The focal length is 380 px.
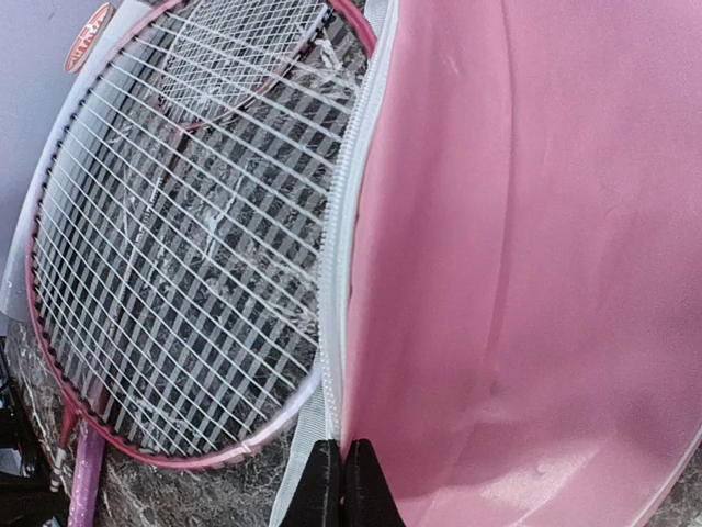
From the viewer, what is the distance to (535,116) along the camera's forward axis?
149mm

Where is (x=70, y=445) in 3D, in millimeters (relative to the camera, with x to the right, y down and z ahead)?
(-293, 196, 303)

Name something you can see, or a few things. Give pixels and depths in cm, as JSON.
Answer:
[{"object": "cover", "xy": [527, 265], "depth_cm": 14.1}]

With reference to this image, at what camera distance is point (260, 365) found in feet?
0.66

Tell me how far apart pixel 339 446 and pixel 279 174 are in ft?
0.57

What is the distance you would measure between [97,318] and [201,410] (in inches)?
6.51

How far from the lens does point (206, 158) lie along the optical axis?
257 millimetres

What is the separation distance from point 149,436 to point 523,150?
30.2 centimetres

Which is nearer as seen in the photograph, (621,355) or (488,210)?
(621,355)

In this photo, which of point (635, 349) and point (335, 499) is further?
point (635, 349)

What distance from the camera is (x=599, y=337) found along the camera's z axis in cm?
12.0

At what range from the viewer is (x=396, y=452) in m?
0.13

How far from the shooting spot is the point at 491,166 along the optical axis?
0.15 metres

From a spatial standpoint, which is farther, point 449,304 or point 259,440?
point 259,440

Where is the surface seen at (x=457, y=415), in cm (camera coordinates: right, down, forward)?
(4.6, 6.0, 13.7)

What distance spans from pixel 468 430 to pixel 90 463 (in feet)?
1.03

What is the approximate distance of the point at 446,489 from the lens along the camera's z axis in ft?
0.43

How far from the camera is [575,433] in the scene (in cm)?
11.6
